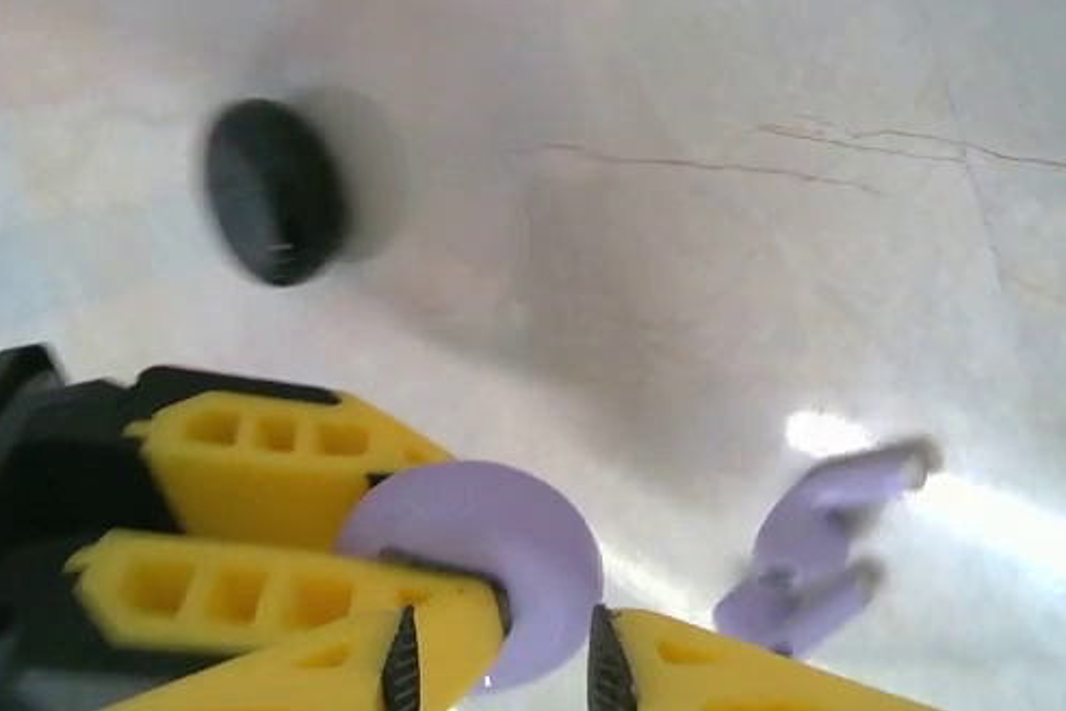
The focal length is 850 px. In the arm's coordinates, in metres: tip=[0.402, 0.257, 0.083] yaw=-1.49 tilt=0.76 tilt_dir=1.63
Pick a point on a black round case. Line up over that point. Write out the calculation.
Black round case: pixel (271, 189)
Going straight down, the gripper lands at: (810, 398)
Offset right in the image ~ -0.131 m
Offset up in the image ~ 0.015 m
Image right, in the arm's axes = (cos(yaw), sin(yaw)) = (cos(-1.49), sin(-1.49)) = (0.081, -0.997)
Image up, in the arm's axes = (-sin(yaw), cos(yaw)) = (0.997, 0.081)
Move = offset right * image right + offset up * image up = -0.131 * (0.081, -0.997) + 0.015 * (0.997, 0.081) = (0.004, 0.132) m
Goal = tip + move = (0.402, 0.257) + (0.004, 0.132) = (0.406, 0.389) m
Length of the move = sqrt(0.004**2 + 0.132**2) = 0.132 m
Already lined up (within 0.02 m)? 0.132 >= 0.02, so no
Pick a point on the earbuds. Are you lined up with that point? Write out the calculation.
Earbuds: pixel (813, 558)
Going straight down, the gripper lands at: (810, 398)
Offset right in the image ~ 0.009 m
Offset up in the image ~ -0.022 m
Image right, in the arm's axes = (cos(yaw), sin(yaw)) = (cos(-1.49), sin(-1.49)) = (0.081, -0.997)
Image up, in the arm's axes = (-sin(yaw), cos(yaw)) = (0.997, 0.081)
Move = offset right * image right + offset up * image up = 0.009 * (0.081, -0.997) + (-0.022) * (0.997, 0.081) = (-0.021, -0.011) m
Goal = tip + move = (0.402, 0.257) + (-0.021, -0.011) = (0.381, 0.246) m
Length of the move = sqrt((-0.021)**2 + (-0.011)**2) = 0.024 m
Lined up (within 0.02 m)? 0.024 >= 0.02, so no
